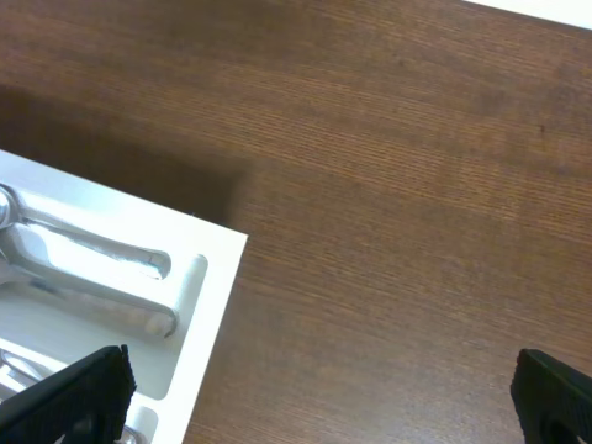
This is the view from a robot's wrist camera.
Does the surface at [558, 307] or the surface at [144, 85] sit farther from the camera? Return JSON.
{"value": "surface at [144, 85]"}
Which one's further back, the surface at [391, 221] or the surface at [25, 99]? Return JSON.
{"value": "surface at [25, 99]"}
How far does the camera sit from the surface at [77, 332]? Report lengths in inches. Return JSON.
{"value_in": 11.9}
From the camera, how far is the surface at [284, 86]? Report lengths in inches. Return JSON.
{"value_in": 11.8}
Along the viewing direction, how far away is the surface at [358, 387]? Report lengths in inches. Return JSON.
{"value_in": 11.0}
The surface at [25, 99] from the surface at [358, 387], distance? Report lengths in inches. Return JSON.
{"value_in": 13.3}
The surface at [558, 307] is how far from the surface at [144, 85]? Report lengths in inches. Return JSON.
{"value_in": 13.5}
